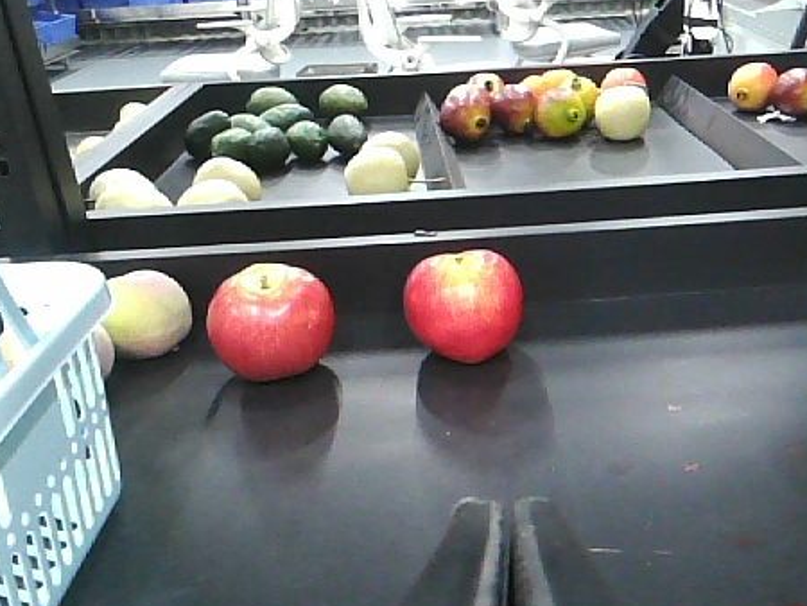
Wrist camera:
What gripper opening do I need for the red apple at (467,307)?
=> ~9.6cm
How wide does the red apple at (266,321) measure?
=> ~9.8cm
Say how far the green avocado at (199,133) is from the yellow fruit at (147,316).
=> ~65.6cm
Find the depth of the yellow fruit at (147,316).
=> ~75.2cm
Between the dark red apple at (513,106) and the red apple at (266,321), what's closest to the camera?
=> The red apple
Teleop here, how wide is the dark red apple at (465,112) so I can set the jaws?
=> ~7.8cm
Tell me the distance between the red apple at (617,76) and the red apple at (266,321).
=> ~99.6cm
